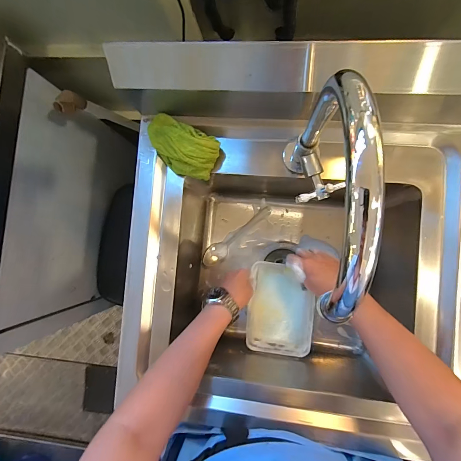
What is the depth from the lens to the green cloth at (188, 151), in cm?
42.7
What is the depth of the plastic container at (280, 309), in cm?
57.1
